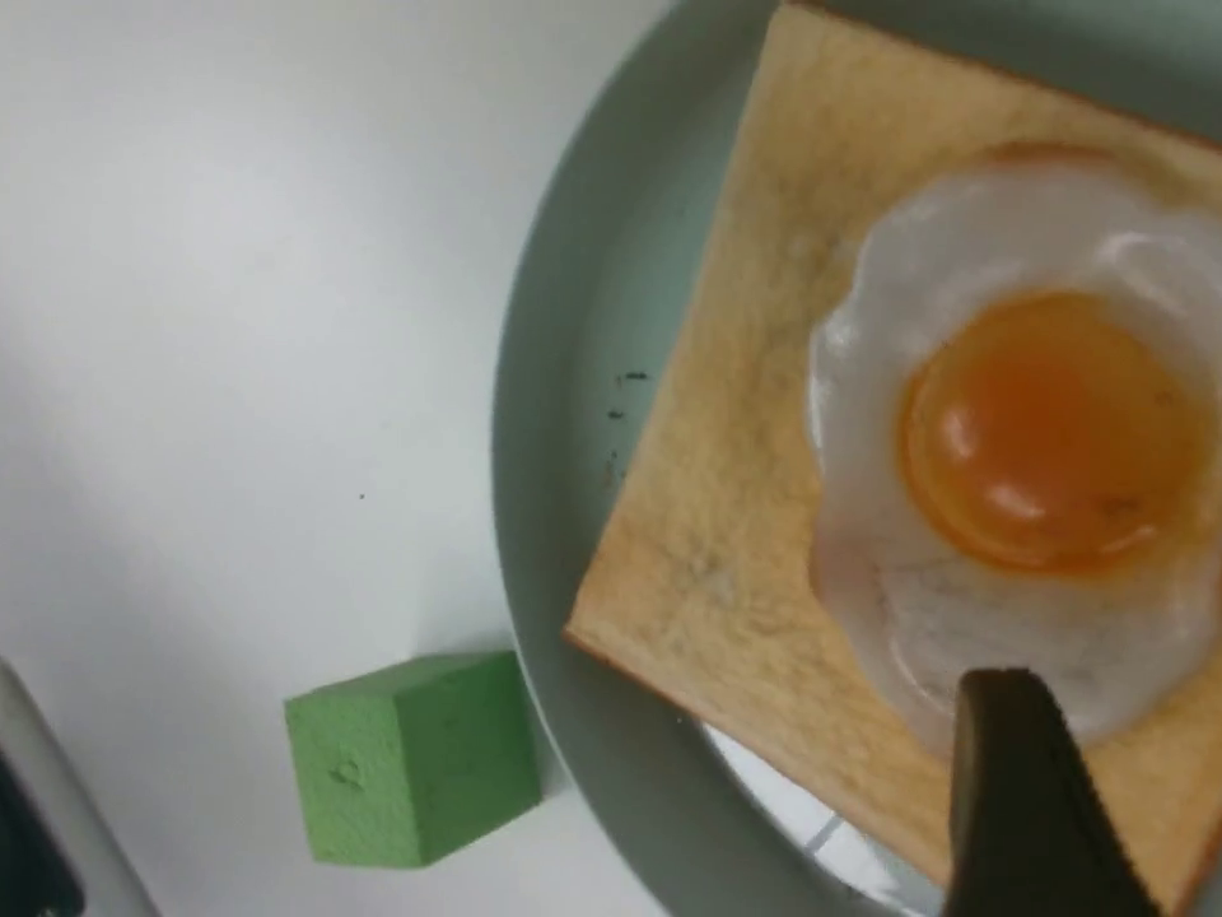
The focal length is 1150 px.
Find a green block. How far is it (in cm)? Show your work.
Position in the image: (411, 736)
Opposite edges: (298, 784), (531, 742)
Apparent size = sqrt((531 - 298)**2 + (784 - 742)**2) = 237 px
Physical size ~ 4.8 cm
Distance = focal length * physical size / apparent size = 1150 * 4.8 / 237 = 23.3 cm
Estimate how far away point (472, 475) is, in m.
0.252
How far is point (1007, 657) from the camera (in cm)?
16.8
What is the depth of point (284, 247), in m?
0.274
